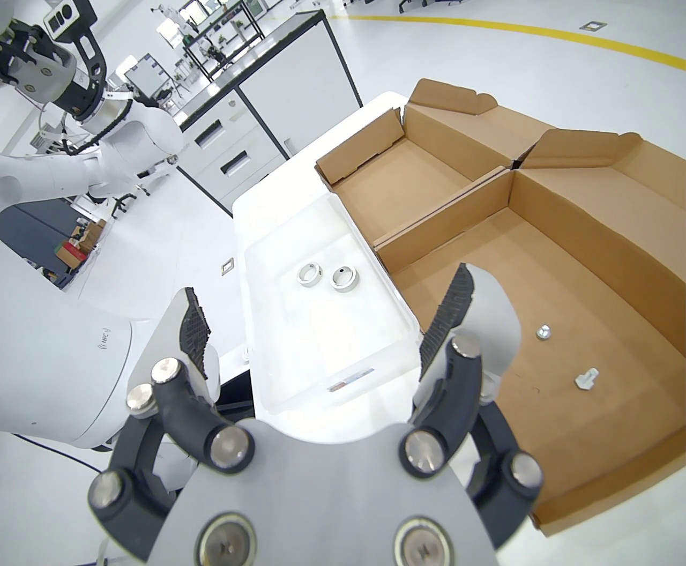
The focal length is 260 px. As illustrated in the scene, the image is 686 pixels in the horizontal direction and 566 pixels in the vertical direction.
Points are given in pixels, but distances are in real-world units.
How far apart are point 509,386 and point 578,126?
158.3 centimetres

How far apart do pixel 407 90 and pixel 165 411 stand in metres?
2.52

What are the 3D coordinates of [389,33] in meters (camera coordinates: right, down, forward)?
(0.698, -2.775, 2.828)

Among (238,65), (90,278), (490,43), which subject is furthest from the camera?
(90,278)

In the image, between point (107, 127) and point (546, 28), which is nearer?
point (107, 127)

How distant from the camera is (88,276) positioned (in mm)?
3516

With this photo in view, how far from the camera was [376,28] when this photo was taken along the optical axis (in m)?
3.10

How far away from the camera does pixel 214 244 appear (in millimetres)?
2251

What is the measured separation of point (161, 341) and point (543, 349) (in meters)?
0.34

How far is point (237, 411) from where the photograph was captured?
32.99 inches

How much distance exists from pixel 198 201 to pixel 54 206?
2.43m

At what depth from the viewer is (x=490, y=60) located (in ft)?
5.65

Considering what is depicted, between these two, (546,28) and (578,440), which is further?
(546,28)

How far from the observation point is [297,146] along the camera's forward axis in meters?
1.07

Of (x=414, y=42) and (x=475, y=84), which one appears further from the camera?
(x=414, y=42)

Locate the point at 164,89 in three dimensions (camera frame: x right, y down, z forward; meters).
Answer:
(-2.723, -3.029, 4.105)

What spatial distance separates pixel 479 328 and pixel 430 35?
11.083 feet

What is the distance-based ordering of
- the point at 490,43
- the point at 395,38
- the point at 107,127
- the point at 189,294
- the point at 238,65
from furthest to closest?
the point at 395,38 > the point at 490,43 > the point at 238,65 > the point at 107,127 > the point at 189,294

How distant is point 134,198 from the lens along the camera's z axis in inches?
178.92

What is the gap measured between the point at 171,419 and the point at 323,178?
541 mm

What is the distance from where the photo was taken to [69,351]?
1.151 feet

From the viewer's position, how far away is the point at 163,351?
89 mm

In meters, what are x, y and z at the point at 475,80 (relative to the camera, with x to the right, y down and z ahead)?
(1.014, -1.341, 1.692)
